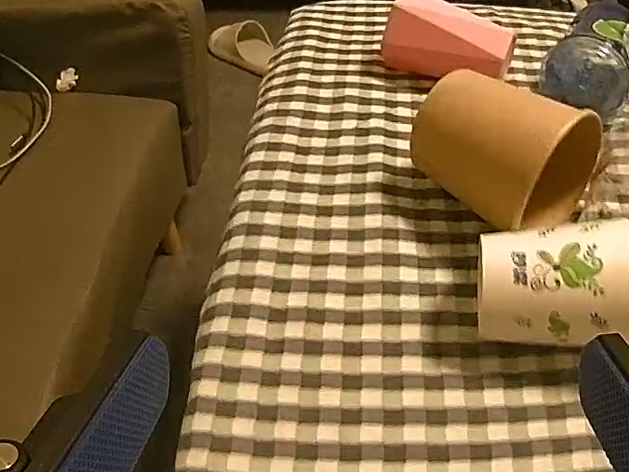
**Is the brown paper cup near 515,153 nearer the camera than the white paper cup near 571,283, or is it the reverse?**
the white paper cup

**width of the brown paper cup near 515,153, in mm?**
75 millimetres

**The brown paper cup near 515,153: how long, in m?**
0.112 metres

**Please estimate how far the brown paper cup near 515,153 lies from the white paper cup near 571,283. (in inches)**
3.0 inches

